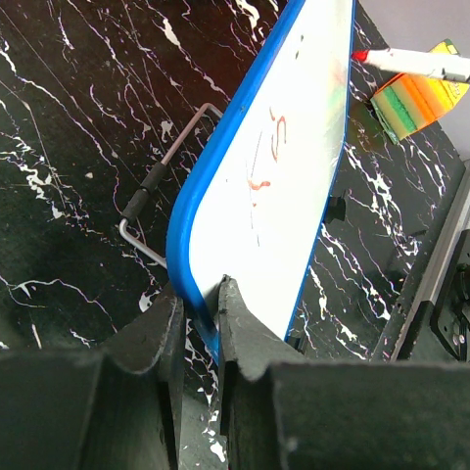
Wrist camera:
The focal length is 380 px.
the whiteboard at <254, 196> lateral side	Right
L/R offset to the marker at <447, 68>	10 centimetres to the right
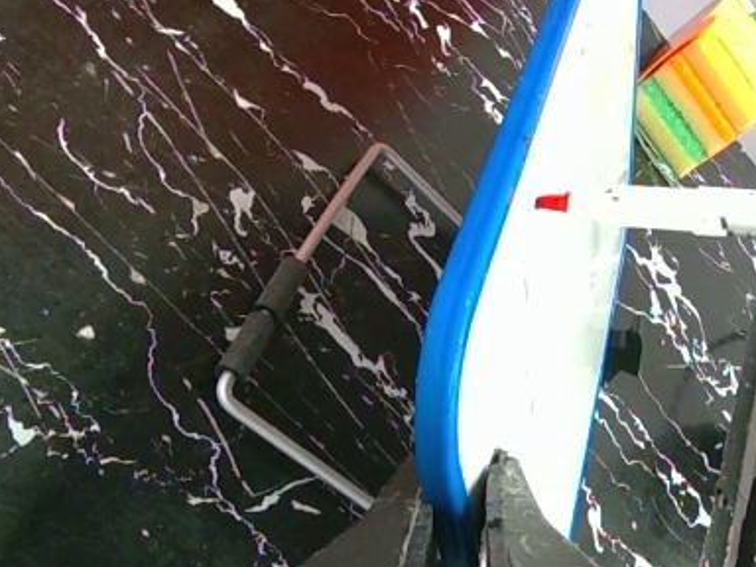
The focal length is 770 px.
the marker at <705, 211> lateral side	Right
